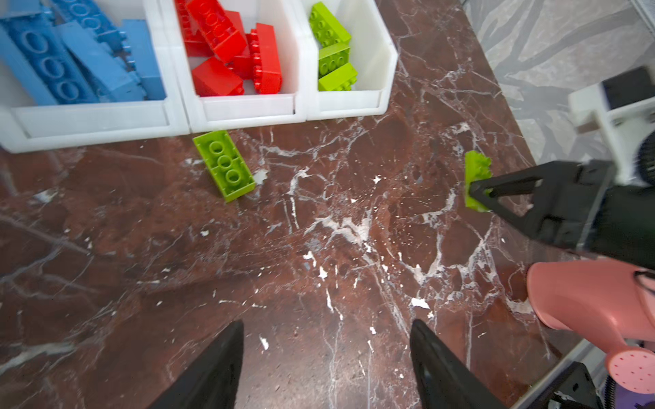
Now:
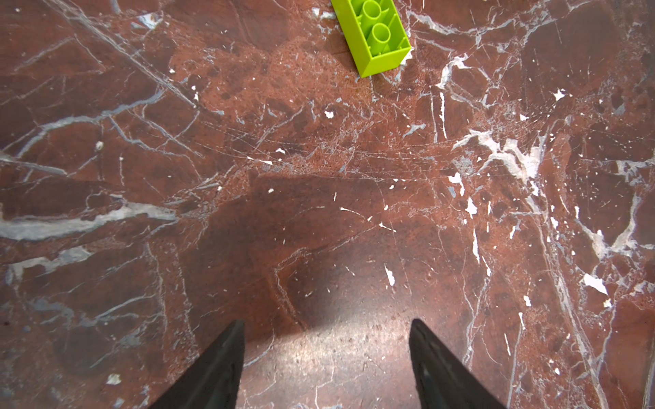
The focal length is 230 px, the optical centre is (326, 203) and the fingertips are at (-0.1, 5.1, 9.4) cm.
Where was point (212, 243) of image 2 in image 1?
[108, 360]
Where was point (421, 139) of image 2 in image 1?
[279, 233]
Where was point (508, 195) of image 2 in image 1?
[349, 257]
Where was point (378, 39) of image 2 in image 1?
[231, 181]
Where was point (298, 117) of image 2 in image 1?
[179, 241]
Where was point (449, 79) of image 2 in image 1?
[296, 186]
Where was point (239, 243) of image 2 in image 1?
[133, 353]
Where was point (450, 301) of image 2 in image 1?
[314, 348]
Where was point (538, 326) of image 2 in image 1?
[383, 346]
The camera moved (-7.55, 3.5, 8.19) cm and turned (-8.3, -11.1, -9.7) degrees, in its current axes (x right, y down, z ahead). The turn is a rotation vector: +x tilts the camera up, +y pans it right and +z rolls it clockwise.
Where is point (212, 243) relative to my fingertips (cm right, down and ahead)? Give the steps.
In image 1: (108, 360)
Lens distortion: small
Corrected for the turn = (108, 360) rotated by (8.3, 11.1, 9.7) degrees = (175, 271)
Parallax in x = 175 - 212 = -37 px
Pixels from centre = 175 - 326 = -151 px
Depth = (focal length · move right - pixels from centre · move ahead) / parallax = (230 · (-7.55) - (-151) · 8.19) / (-37) = (-1736.5 - (-1236.69)) / (-37) = -499.81 / (-37) = 13.5 cm
Right of the camera = (x - centre x) · depth / focal length = (212 - 326) · 13.5 / 230 = -6.7 cm
Down from the camera = (y - centre y) · depth / focal length = (243 - 203) · 13.5 / 230 = 2.3 cm
From the fingertips = (right, down, depth) - fingertips = (-6.7, 2.3, 13.5) - (-0.1, 5.1, 9.4) = (-6.6, -2.8, 4.1) cm
Between the fingers? no
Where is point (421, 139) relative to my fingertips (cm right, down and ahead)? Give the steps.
In image 1: (279, 233)
Lens distortion: small
Corrected for the turn = (279, 233) rotated by (8.3, 11.1, 9.7) degrees = (323, 195)
Parallax in x = 323 - 421 = -98 px
Pixels from centre = 323 - 326 = -3 px
Depth = (focal length · move right - pixels from centre · move ahead) / parallax = (230 · (-7.55) - (-3) · 8.19) / (-98) = (-1736.5 - (-24.57)) / (-98) = -1711.93 / (-98) = 17.5 cm
Right of the camera ≈ 7.3 cm
Down from the camera ≈ -4.6 cm
From the fingertips = (right, down, depth) - fingertips = (7.3, -4.6, 17.5) - (-0.1, 5.1, 9.4) = (7.4, -9.7, 8.1) cm
Between the fingers? no
